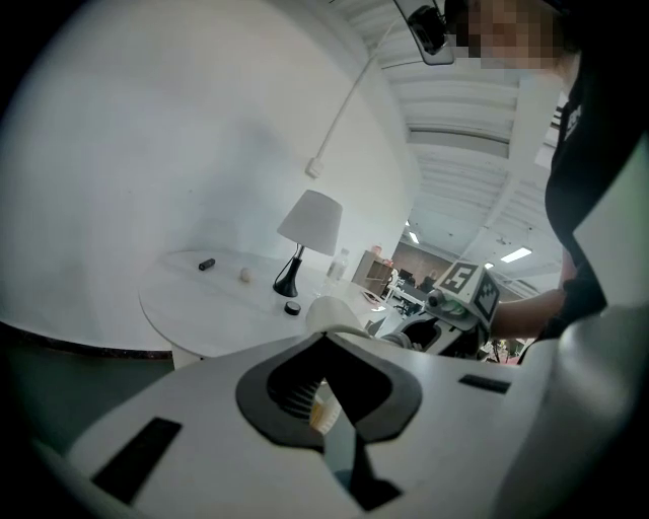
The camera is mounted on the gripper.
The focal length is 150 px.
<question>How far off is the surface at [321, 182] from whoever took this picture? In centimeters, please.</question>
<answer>92.2 cm</answer>
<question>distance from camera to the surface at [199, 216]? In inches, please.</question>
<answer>21.7 in</answer>
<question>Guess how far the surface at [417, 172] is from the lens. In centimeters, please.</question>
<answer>195.9 cm</answer>
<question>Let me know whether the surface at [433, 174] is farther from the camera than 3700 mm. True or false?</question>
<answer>false</answer>
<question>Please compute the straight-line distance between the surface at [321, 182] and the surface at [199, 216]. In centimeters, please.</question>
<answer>72.0 cm</answer>
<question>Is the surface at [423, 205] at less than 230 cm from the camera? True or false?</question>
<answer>false</answer>
